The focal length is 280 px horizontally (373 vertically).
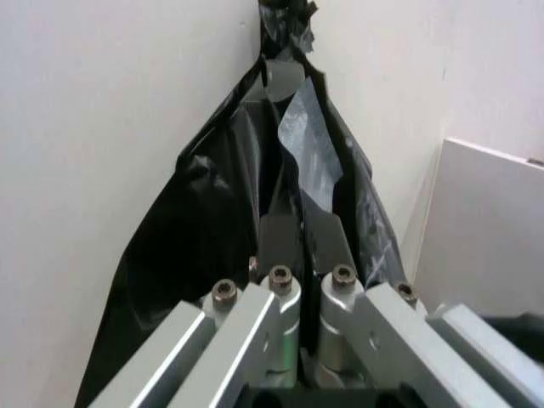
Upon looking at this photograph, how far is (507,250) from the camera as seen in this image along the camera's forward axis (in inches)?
22.74

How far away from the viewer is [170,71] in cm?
31.0

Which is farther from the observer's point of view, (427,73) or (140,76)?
(427,73)

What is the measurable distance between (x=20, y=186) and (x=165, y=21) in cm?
18.8

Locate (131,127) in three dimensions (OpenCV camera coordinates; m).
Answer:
(-0.153, -0.064, 0.304)

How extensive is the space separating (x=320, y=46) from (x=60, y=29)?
12.50 inches

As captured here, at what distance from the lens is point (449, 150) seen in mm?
657

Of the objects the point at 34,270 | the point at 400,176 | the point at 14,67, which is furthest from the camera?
the point at 400,176

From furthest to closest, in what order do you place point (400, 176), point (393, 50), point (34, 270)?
point (400, 176) → point (393, 50) → point (34, 270)

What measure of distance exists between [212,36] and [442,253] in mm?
681

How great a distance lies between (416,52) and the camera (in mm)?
536

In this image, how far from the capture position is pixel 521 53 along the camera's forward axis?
2.558 feet

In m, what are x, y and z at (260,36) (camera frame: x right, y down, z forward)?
(-0.012, -0.157, 0.342)

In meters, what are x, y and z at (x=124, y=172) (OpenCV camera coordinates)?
(-0.165, -0.028, 0.312)

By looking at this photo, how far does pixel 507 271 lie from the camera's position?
58.5 centimetres

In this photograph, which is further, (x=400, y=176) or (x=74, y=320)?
(x=400, y=176)

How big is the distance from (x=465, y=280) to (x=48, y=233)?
80.8 centimetres

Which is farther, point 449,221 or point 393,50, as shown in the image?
point 449,221

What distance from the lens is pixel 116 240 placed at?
1.068ft

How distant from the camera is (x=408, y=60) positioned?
52.9 centimetres

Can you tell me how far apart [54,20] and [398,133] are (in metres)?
0.564

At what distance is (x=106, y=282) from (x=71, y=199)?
0.087 metres

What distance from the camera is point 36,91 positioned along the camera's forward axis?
0.253 metres
